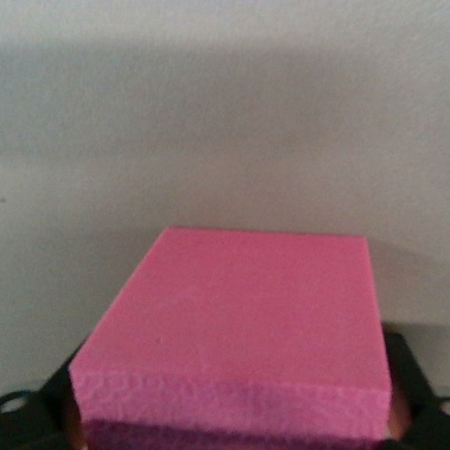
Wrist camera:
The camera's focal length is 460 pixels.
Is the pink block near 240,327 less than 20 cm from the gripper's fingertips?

yes

